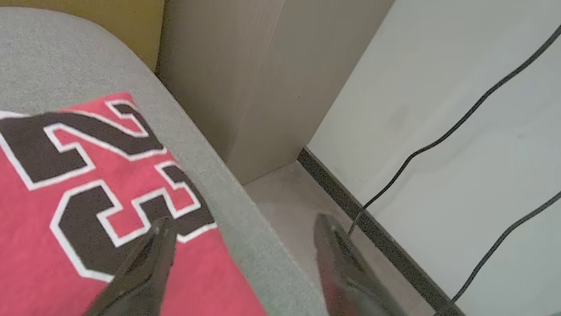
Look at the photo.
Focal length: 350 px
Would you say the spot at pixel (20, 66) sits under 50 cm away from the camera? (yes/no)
yes
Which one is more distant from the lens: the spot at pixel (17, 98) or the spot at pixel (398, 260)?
spot at pixel (398, 260)
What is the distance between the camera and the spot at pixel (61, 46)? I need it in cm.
29.0
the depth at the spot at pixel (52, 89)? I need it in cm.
24.6
